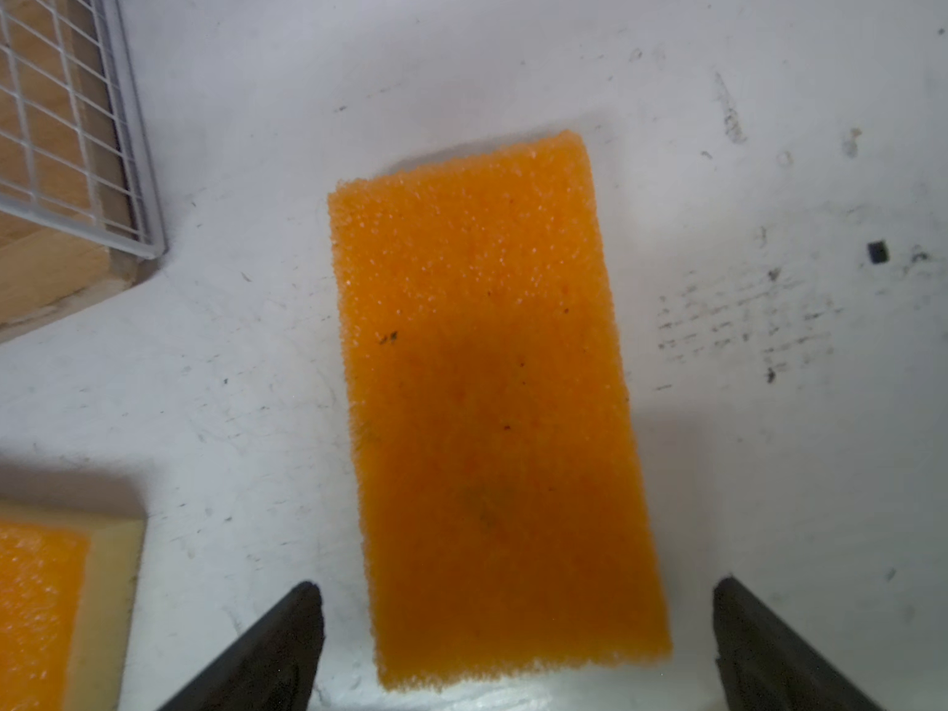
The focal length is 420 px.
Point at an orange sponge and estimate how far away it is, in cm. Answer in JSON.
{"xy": [509, 550], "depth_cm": 9.4}
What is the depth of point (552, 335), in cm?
9.8
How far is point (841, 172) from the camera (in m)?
0.114
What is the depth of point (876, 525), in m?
0.105
